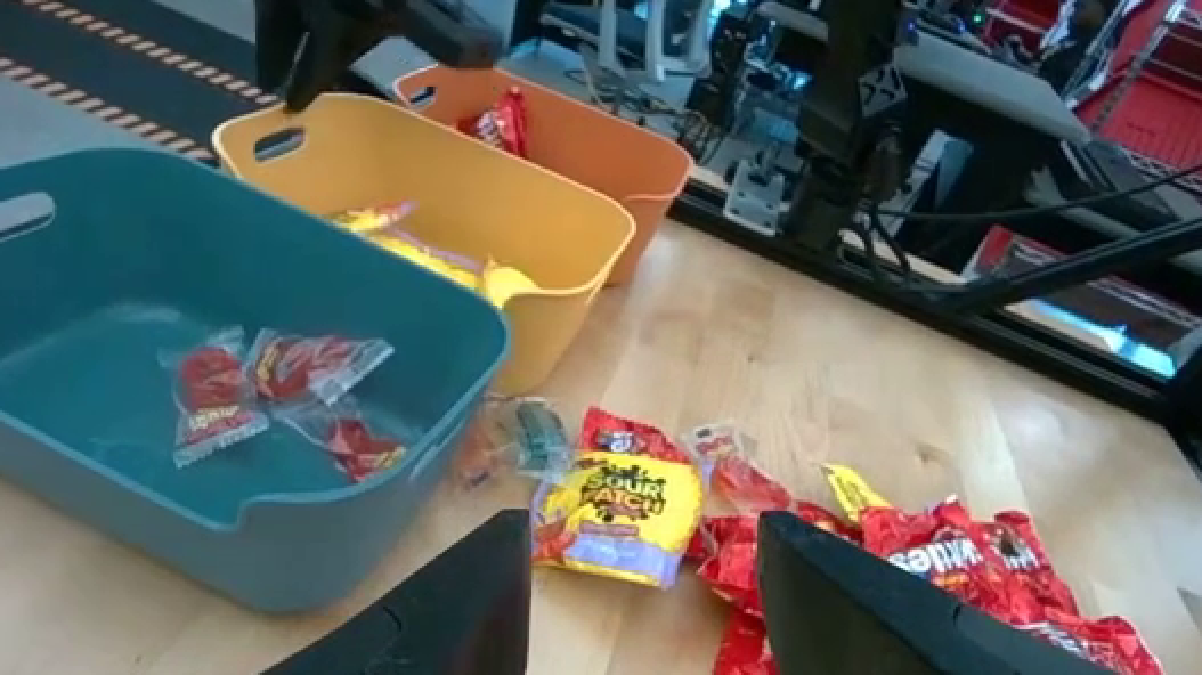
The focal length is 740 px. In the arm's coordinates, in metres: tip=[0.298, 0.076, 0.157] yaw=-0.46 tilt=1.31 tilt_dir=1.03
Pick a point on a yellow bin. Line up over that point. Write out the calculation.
Yellow bin: pixel (368, 156)
Spot straight below the gripper: below the picture
Offset right in the picture ≈ -0.126 m
Offset up in the picture ≈ 0.388 m
Picture right, in the arm's axes = (cos(yaw), sin(yaw)) = (cos(-0.46), sin(-0.46)) = (0.896, -0.444)
Picture up, in the arm's axes = (-sin(yaw), cos(yaw)) = (0.444, 0.896)
Move = offset right * picture right + offset up * picture up = -0.126 * (0.896, -0.444) + 0.388 * (0.444, 0.896) = (0.059, 0.404) m
New position = tip + move = (0.298, 0.076) + (0.059, 0.404) = (0.357, 0.480) m
Distance to move = sqrt(0.059^2 + 0.404^2) = 0.408 m
Lined up before moving (within 0.02 m)? 0.408 >= 0.02, so no
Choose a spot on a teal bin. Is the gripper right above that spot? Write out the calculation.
Teal bin: pixel (49, 270)
Spot straight below the gripper: below the picture
Offset right in the picture ≈ -0.216 m
Offset up in the picture ≈ 0.210 m
Picture right, in the arm's axes = (cos(yaw), sin(yaw)) = (cos(-0.46), sin(-0.46)) = (0.896, -0.444)
Picture up, in the arm's axes = (-sin(yaw), cos(yaw)) = (0.444, 0.896)
Move = offset right * picture right + offset up * picture up = -0.216 * (0.896, -0.444) + 0.210 * (0.444, 0.896) = (-0.100, 0.284) m
New position = tip + move = (0.298, 0.076) + (-0.100, 0.284) = (0.198, 0.360) m
Distance to move = sqrt((-0.100)^2 + 0.284^2) = 0.301 m
Lined up (within 0.02 m)? 0.301 >= 0.02, so no
